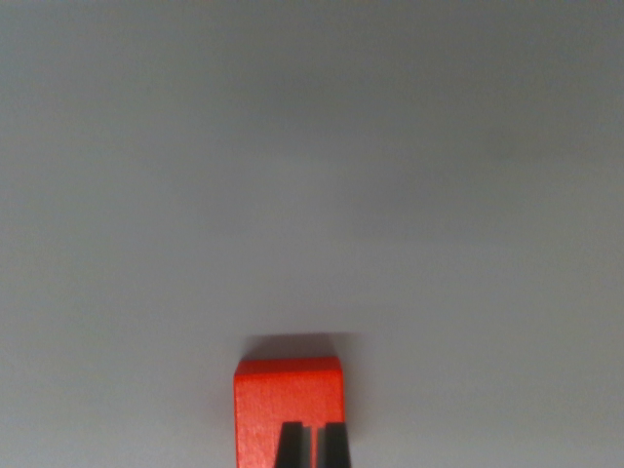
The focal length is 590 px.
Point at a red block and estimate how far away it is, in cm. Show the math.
Location: (276, 390)
Edge pixels: (235, 415), (343, 410)
Span in pixels = √((343 − 235)² + (415 − 410)²) = 108 px
Physical span ≈ 4.4 cm
Distance = focal length × physical span / span in pixels = 590 × 4.4 / 108 = 24.0 cm
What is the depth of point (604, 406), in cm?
26.7
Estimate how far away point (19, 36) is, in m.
0.247
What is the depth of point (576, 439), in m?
0.268
